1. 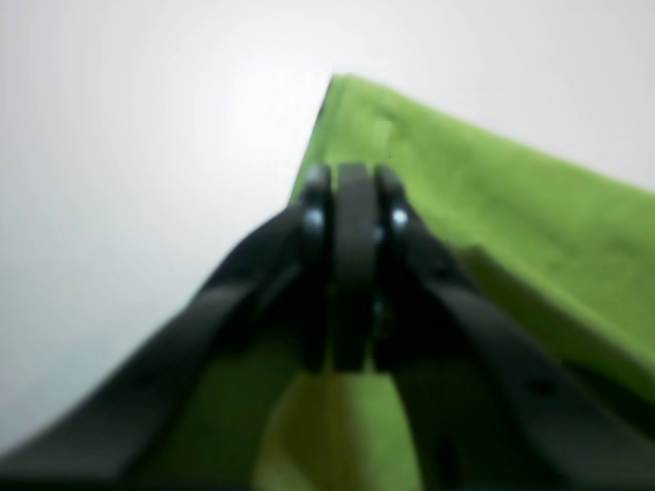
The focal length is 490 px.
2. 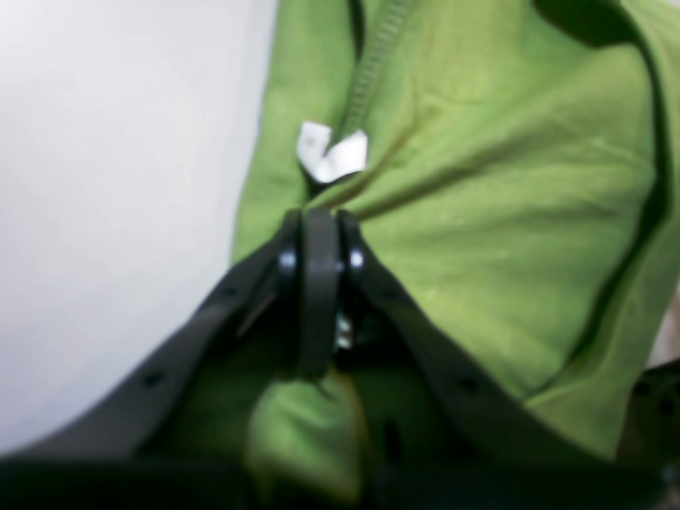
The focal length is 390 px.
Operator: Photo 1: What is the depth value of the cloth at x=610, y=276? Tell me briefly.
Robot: Somewhere near 6.5 inches.
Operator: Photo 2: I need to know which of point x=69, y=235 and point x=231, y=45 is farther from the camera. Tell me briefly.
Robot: Point x=231, y=45 lies farther out.
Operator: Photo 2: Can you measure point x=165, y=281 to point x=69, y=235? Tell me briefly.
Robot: Roughly 1.1 inches.
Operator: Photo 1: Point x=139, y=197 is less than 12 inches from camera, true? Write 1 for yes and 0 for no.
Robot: 1
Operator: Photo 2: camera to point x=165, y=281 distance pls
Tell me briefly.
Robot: About 4.5 inches from the camera.
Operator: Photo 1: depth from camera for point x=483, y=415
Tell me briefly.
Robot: Estimated at 2.5 inches.
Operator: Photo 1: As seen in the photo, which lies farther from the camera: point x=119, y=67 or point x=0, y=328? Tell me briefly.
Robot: Point x=119, y=67 is more distant.
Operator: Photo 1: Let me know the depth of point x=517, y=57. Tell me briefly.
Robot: About 7.5 inches from the camera.
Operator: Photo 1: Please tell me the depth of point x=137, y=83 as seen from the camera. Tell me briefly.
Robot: 6.8 inches or so.
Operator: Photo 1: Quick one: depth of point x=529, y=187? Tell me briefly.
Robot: It's 6.5 inches away.
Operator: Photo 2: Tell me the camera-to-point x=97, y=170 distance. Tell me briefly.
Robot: Looks like 4.1 inches.
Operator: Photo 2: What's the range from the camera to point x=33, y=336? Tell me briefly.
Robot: Roughly 3.8 inches.
